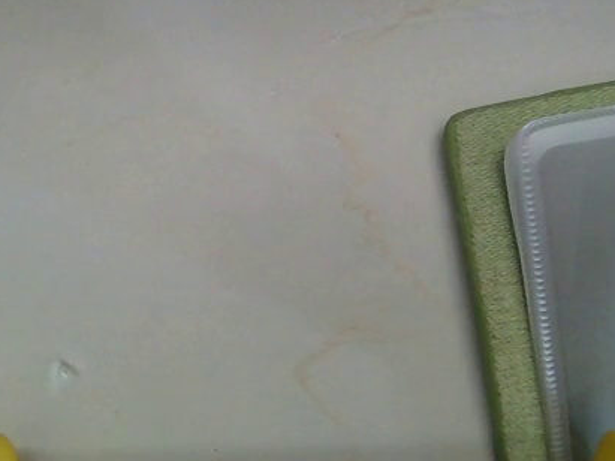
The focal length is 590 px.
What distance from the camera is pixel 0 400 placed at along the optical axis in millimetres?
98

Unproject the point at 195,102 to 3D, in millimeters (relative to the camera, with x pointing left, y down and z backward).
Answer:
(19, -21, -99)

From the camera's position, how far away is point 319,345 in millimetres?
99

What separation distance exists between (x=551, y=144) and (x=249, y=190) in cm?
5.1

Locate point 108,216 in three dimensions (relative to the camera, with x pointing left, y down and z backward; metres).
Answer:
(0.034, -0.002, -0.099)

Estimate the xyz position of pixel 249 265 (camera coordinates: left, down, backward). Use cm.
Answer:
(1.0, 0.6, -9.9)

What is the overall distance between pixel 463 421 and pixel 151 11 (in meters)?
0.087

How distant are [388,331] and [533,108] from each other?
0.045 metres

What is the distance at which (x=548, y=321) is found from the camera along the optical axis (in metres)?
0.099

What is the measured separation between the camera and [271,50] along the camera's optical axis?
0.099m

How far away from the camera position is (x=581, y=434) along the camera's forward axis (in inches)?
3.88

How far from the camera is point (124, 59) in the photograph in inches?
3.90

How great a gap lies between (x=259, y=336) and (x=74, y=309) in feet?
0.104

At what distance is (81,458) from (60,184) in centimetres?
4.7

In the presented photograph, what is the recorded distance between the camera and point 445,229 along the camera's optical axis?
0.326 feet

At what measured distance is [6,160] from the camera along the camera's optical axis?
9.8 centimetres

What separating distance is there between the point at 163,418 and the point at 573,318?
71mm

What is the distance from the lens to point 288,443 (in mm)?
98
